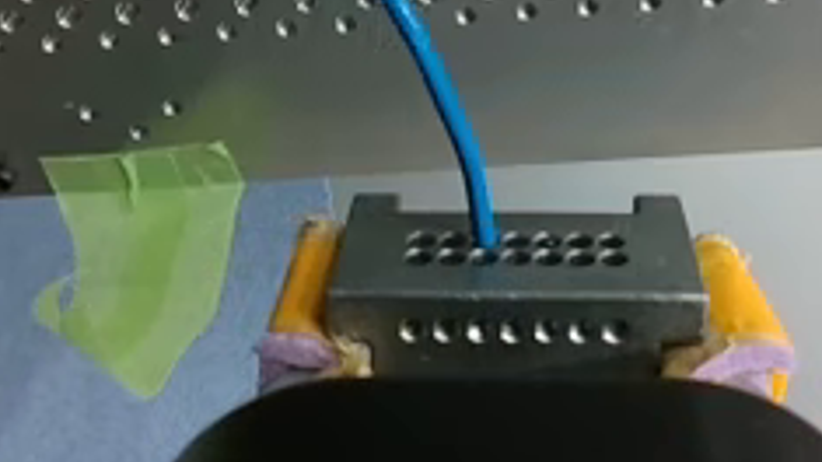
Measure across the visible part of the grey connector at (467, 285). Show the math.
Actual span ≈ 4.1 cm
Opposite edges: (327, 284), (705, 289)
Span in pixels = √((705 − 327)² + (289 − 284)²) = 378 px
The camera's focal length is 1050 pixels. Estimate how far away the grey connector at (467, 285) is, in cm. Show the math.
Depth = focal length × actual span / span in pixels = 1050 × 4.1 / 378 = 11.4 cm
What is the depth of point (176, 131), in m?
0.377
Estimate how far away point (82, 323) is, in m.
0.383
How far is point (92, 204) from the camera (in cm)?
40.0
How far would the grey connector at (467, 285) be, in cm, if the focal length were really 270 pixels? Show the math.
Depth = focal length × actual span / span in pixels = 270 × 4.1 / 378 = 2.9 cm
